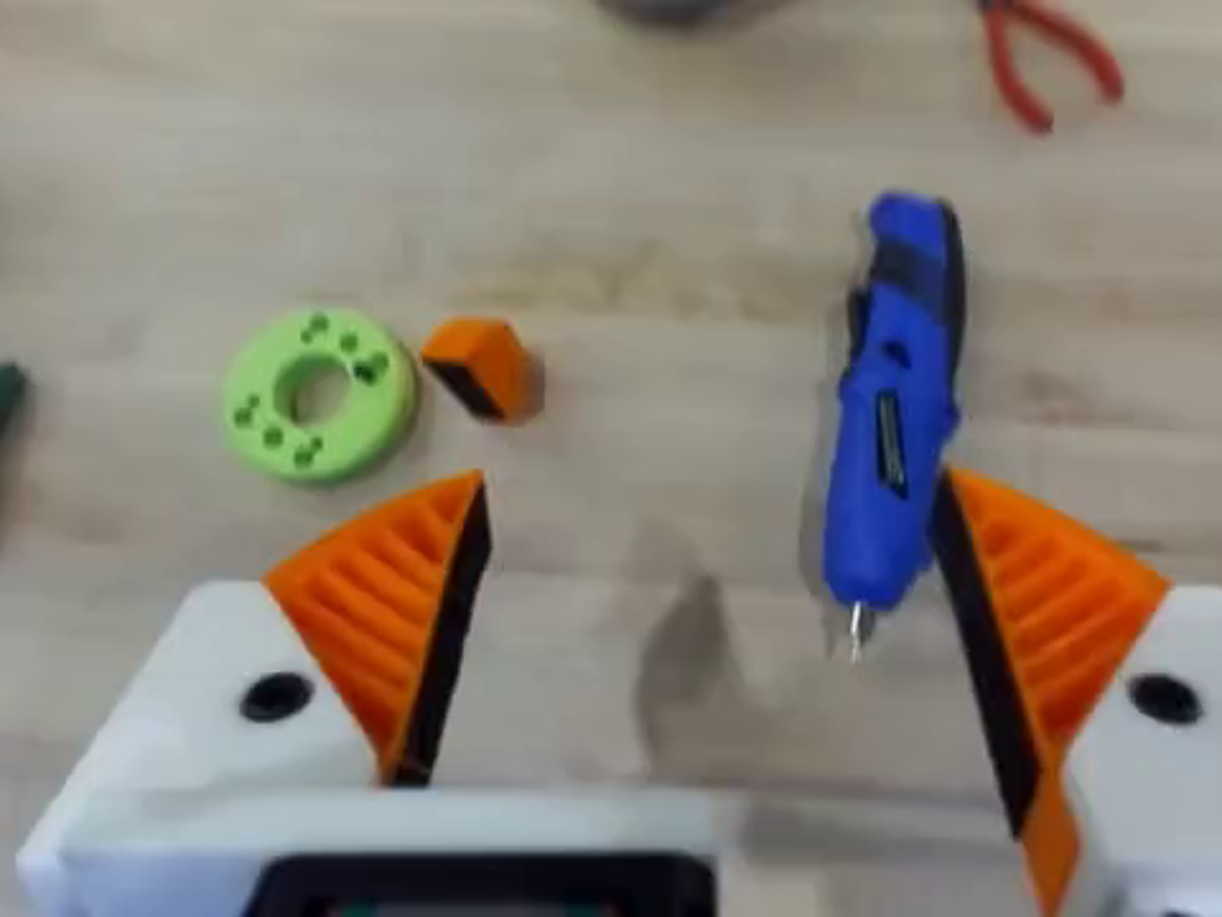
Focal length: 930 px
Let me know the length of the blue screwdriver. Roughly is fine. Approximately 20 cm.
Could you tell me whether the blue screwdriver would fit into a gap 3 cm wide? No.
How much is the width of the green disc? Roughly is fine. Approximately 9 cm.
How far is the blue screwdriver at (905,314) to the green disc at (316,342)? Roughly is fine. Approximately 28 cm.
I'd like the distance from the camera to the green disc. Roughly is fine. Approximately 45 cm.
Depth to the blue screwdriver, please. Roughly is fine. Approximately 43 cm.
